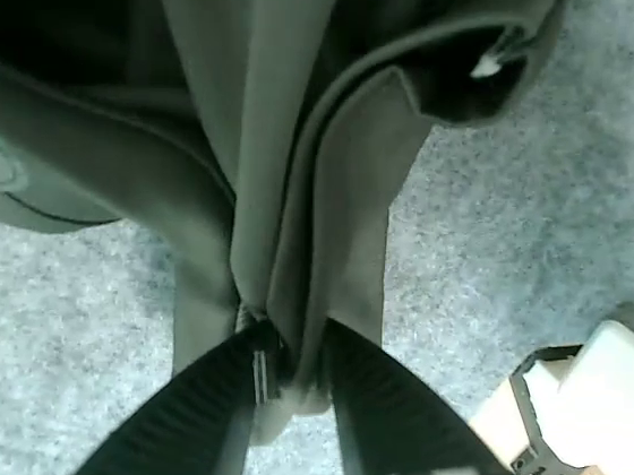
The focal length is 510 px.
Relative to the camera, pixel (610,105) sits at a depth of 16.5 cm.
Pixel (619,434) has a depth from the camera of 17.1 cm.
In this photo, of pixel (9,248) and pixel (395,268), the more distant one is pixel (395,268).
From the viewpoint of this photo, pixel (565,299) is 18.9 cm away.
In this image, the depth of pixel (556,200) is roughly 17.6 cm.
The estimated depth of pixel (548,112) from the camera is 16.2 cm.
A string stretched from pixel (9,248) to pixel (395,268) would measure 11.7 cm.
